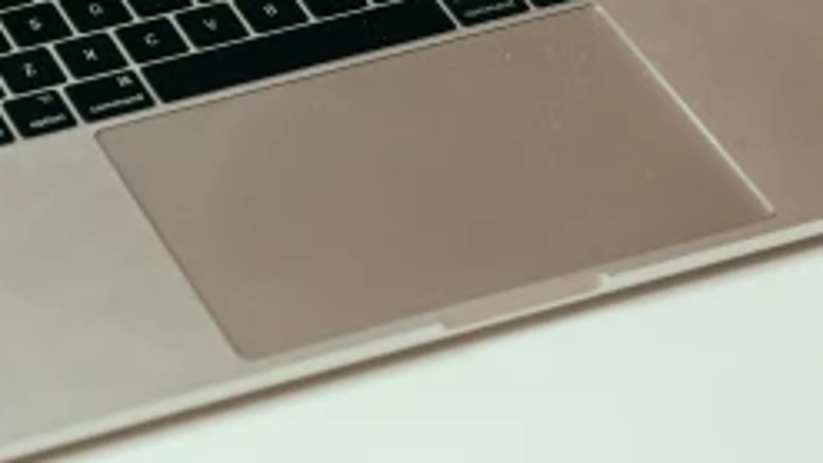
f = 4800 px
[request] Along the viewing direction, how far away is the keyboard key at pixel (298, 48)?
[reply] 1.39 m
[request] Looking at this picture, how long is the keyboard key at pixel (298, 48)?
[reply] 0.09 m
